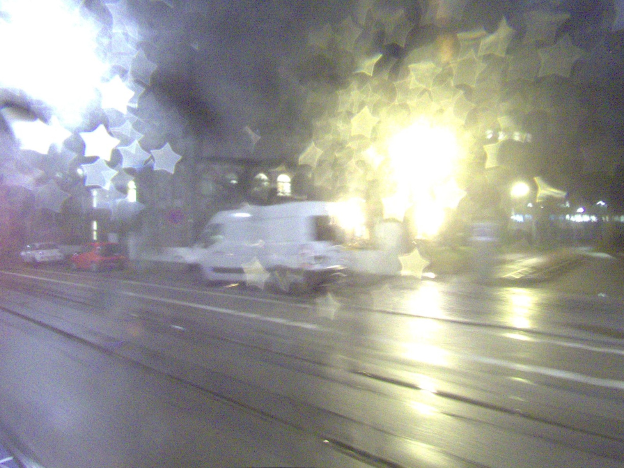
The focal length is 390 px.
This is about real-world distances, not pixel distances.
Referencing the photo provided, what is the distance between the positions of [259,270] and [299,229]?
1.75m

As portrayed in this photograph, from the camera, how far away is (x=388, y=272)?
1379cm

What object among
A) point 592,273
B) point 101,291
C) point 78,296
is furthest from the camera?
point 592,273

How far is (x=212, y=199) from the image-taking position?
1254 inches

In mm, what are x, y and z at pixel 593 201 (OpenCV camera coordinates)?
(22884, -2610, 33747)

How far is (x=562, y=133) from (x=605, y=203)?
1321 centimetres

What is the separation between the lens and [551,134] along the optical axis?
23.8m

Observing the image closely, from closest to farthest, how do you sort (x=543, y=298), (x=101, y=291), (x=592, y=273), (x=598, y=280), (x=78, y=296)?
(x=543, y=298) < (x=78, y=296) < (x=101, y=291) < (x=598, y=280) < (x=592, y=273)

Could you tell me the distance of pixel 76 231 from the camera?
50438 mm

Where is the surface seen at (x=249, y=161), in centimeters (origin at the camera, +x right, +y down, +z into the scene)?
(-538, -606, 3297)

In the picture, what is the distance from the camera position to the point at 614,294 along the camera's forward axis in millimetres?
10095

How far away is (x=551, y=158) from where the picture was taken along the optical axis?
1740 centimetres

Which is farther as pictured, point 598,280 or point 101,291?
point 598,280

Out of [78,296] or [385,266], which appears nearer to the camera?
[78,296]

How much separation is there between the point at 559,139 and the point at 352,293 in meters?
20.0

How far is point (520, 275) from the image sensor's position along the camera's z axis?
1310cm

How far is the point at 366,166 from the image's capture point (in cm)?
2444

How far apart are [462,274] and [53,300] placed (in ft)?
42.2

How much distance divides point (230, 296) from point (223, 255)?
4.38 feet

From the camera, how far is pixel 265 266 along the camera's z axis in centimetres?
1080

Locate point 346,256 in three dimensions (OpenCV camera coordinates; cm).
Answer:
(87, 54, 1004)

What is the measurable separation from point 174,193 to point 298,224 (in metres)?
25.5
